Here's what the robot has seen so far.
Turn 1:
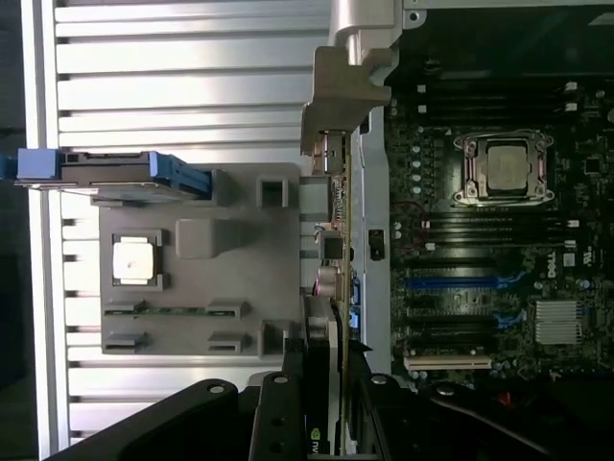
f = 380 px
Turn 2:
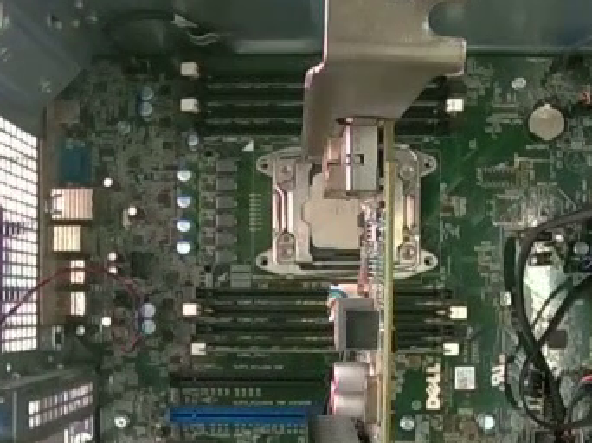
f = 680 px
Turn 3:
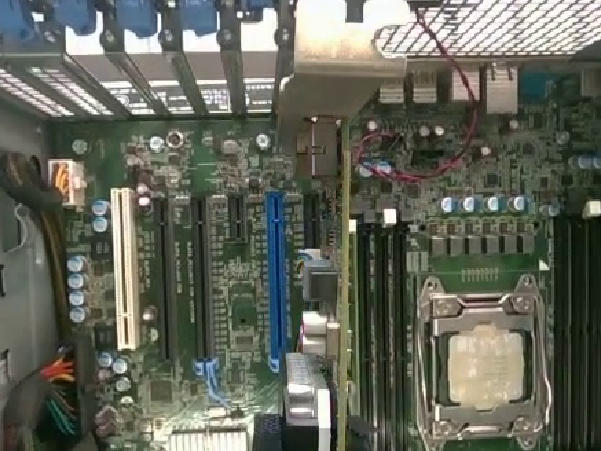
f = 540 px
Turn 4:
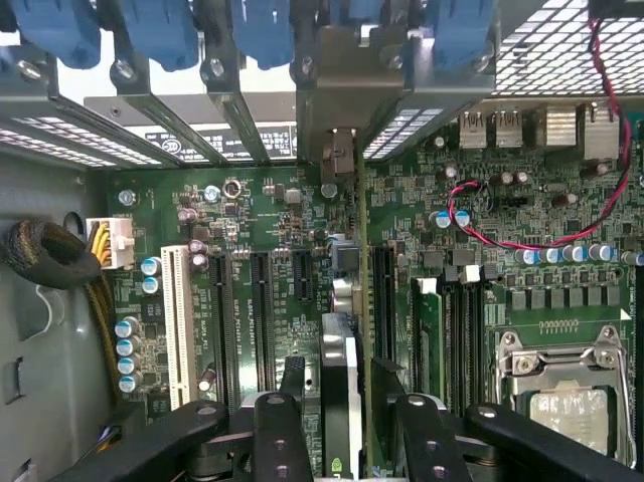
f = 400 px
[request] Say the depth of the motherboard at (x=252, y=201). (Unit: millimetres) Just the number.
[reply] 200
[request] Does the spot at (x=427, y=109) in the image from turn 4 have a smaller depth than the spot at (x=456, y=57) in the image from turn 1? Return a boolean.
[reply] true
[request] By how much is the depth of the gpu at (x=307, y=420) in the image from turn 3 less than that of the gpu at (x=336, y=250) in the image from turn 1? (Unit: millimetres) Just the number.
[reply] 20
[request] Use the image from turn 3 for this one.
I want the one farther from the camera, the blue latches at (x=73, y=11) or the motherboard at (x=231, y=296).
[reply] motherboard
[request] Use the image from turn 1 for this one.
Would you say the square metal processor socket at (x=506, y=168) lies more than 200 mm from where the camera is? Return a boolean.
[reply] true
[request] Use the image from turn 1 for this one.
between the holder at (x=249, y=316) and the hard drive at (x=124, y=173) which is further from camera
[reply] holder
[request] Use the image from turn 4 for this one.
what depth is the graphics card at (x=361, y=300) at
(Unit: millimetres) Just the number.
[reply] 132
